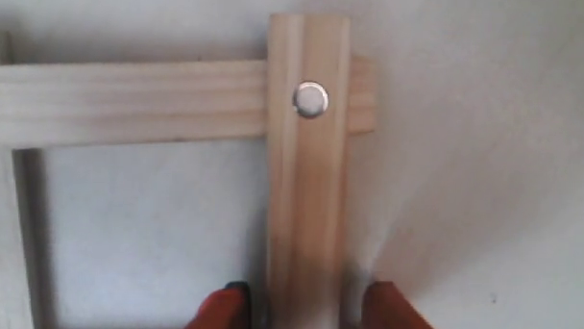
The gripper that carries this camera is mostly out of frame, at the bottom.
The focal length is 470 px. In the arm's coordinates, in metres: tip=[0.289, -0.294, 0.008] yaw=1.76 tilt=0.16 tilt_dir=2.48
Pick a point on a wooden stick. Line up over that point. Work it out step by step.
Wooden stick: pixel (54, 105)
Where the gripper would land: (312, 316)
Offset right in the image ≈ -0.053 m
Offset up in the image ≈ 0.053 m
Image right, in the arm's axes = (cos(yaw), sin(yaw)) = (cos(1.76), sin(1.76)) = (-0.188, 0.982)
Image up, in the arm's axes = (-sin(yaw), cos(yaw)) = (-0.982, -0.188)
Move = offset right × image right + offset up × image up = -0.053 × (-0.188, 0.982) + 0.053 × (-0.982, -0.188) = (-0.042, -0.062) m
Target = tip + move = (0.289, -0.294) + (-0.042, -0.062) = (0.247, -0.356) m
Length of the move = √((-0.042)² + (-0.062)²) = 0.075 m
Lined up before the move (within 0.02 m)? 0.075 ≥ 0.02, so no
